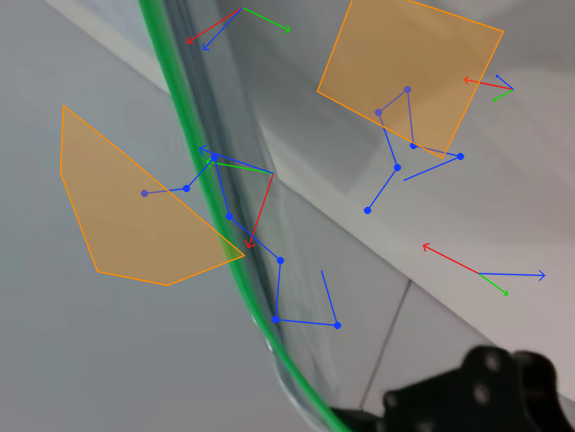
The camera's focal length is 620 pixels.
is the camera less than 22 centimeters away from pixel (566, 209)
No.
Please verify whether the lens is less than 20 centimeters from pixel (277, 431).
No.
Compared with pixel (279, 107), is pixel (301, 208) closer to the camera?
No.
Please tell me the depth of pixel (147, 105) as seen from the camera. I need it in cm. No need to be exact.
42
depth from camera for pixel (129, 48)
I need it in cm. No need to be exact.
40
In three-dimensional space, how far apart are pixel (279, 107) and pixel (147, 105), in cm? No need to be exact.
10
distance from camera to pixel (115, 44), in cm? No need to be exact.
40
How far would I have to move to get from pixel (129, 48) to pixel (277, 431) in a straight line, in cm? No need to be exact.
29
